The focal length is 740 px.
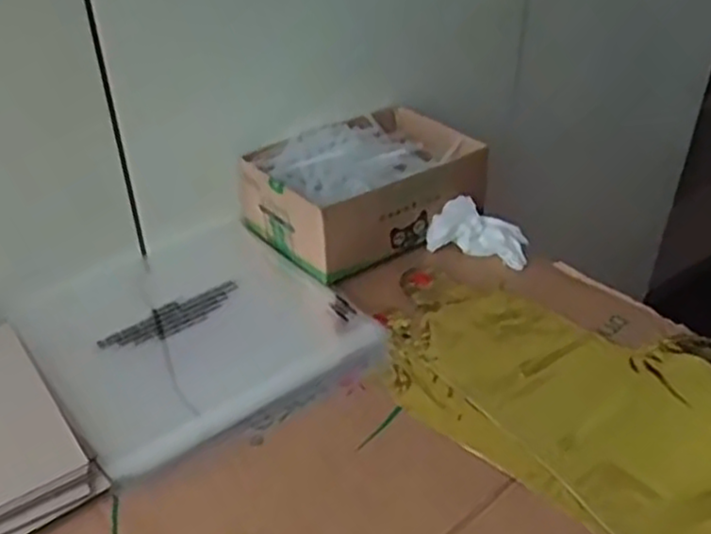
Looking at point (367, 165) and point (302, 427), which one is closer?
point (302, 427)

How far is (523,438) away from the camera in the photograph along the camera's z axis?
467 mm

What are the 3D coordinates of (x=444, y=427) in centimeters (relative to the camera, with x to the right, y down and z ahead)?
(5.8, 10.4, 47.6)

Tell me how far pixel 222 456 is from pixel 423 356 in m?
0.159

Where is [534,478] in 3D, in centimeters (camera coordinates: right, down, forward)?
(10.7, 12.7, 44.2)

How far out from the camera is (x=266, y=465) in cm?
45.3

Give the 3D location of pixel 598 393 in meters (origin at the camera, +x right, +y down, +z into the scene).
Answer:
(0.161, 0.084, 0.487)

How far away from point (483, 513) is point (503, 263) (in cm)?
24.9

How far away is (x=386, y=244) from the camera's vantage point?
0.613 metres

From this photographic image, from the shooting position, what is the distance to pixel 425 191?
2.025 ft

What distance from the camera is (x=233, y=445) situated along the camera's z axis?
0.468 meters

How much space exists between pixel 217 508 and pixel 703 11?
3.095ft

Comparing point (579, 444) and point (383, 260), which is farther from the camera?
point (383, 260)

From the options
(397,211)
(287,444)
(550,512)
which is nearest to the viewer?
(550,512)

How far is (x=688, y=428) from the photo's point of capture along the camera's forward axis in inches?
18.31

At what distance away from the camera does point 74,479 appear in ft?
1.426

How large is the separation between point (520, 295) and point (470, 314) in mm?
50

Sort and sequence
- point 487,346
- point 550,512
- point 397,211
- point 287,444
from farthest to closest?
1. point 397,211
2. point 487,346
3. point 287,444
4. point 550,512

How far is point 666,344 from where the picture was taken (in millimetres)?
534

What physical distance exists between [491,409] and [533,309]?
11.7 centimetres

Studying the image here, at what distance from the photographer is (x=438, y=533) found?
0.413 metres

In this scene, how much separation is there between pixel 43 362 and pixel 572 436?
369 mm

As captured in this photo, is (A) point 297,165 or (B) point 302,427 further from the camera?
(A) point 297,165
